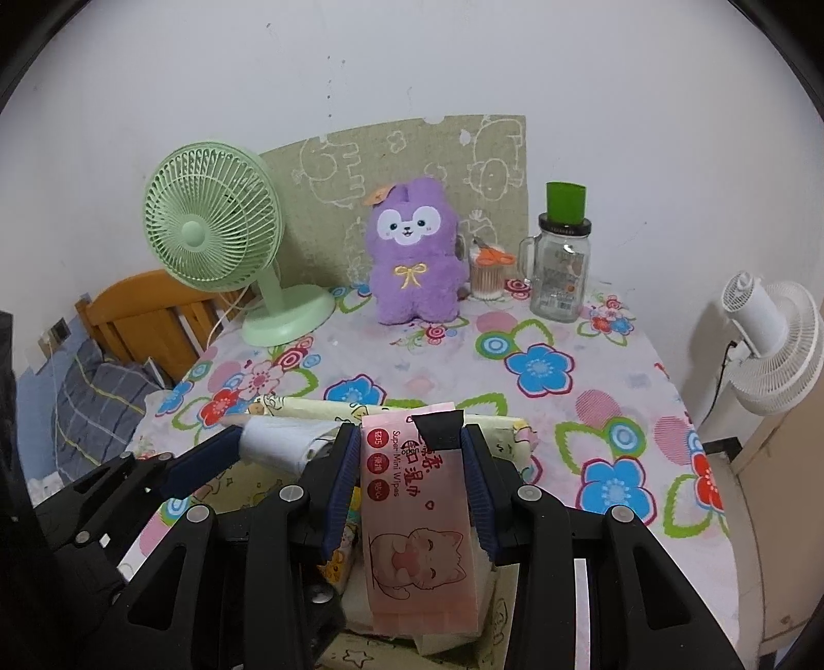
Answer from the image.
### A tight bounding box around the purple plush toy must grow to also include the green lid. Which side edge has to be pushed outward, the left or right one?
Right

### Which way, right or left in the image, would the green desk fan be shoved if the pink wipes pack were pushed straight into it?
Left

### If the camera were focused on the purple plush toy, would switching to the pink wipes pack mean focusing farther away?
No

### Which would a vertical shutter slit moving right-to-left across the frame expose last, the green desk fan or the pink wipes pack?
The green desk fan

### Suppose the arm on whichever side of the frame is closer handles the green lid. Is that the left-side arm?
No

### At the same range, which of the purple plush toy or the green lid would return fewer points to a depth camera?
The green lid

